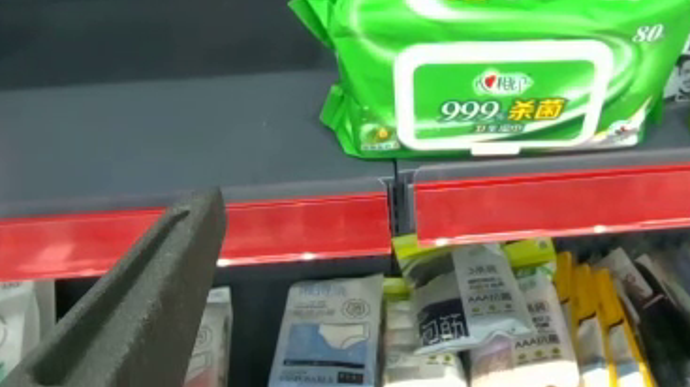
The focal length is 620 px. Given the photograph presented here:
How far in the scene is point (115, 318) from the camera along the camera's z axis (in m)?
0.095

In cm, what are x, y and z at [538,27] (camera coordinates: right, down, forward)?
(8.4, -7.2, 26.2)

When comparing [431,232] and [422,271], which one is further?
[422,271]

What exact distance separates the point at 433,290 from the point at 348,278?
4.67 inches

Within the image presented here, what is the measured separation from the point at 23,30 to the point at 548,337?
56.9 cm

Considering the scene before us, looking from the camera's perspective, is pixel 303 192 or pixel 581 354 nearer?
pixel 303 192

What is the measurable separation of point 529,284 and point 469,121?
0.457 meters

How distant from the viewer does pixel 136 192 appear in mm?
355

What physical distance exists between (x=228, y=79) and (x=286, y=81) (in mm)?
43

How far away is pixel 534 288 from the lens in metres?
0.698

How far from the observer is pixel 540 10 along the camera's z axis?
0.859 feet

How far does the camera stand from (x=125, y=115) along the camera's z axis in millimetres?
424

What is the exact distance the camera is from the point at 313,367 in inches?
26.61

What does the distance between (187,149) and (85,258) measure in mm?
85

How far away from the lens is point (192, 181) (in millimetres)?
356

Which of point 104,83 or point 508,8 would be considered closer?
point 508,8

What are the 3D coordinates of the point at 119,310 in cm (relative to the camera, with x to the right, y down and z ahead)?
(-3.4, 1.8, 9.7)

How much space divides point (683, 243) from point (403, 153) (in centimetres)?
58.0

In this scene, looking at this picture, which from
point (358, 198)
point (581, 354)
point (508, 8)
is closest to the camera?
point (508, 8)

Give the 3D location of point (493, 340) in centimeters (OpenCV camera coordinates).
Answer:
(16.3, 16.0, 65.1)

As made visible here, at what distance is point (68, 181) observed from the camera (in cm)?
37.2

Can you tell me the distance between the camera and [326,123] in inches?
14.81

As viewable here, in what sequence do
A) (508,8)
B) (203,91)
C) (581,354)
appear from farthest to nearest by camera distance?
(581,354)
(203,91)
(508,8)
